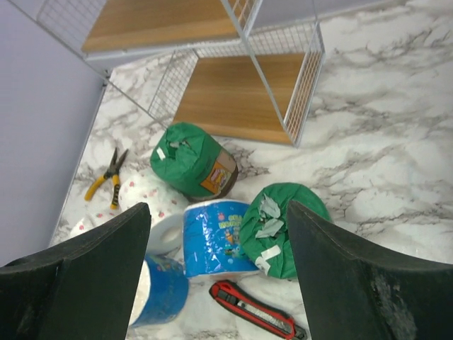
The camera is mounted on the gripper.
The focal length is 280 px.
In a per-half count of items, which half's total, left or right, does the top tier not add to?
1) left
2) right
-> 2
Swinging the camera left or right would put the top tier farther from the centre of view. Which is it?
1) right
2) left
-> 1
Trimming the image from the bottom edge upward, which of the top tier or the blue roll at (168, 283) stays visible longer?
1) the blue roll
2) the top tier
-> 2
